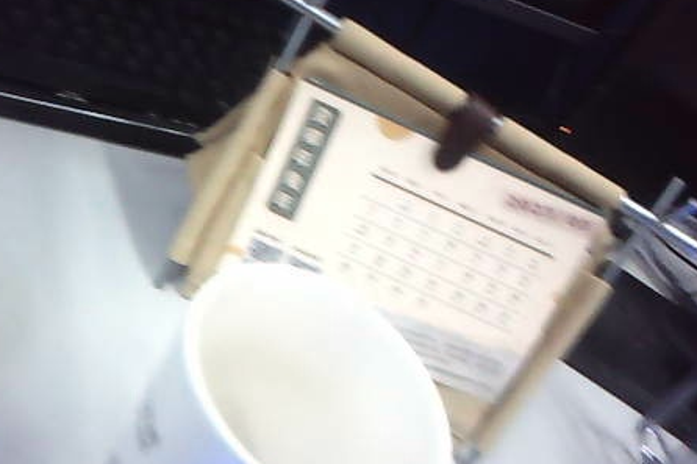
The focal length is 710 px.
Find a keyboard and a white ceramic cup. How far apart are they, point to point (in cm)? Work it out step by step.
Keyboard: at (105, 55), depth ≈ 43.6 cm
White ceramic cup: at (289, 402), depth ≈ 25.3 cm
Difference across the image ≈ 20.0 cm
Depth difference = 43.6 - 25.3 = 18.3 cm
Distance = √(difference across the image² + depth difference²) = √(20.0² + 18.3²) = 27.1 cm
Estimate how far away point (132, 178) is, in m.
0.427
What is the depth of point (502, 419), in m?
0.374
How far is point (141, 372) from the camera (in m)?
0.324
